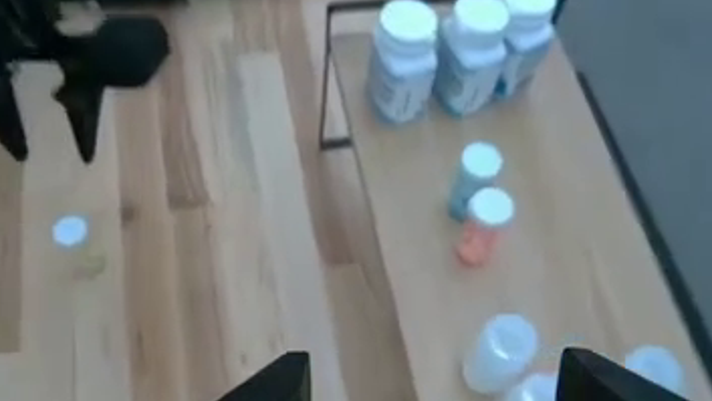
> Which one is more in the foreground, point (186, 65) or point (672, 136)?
point (186, 65)
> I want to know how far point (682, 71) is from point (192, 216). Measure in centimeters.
approx. 172.4 cm
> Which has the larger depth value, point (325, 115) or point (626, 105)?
point (626, 105)
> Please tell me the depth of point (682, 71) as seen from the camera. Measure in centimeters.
approx. 190.2 cm
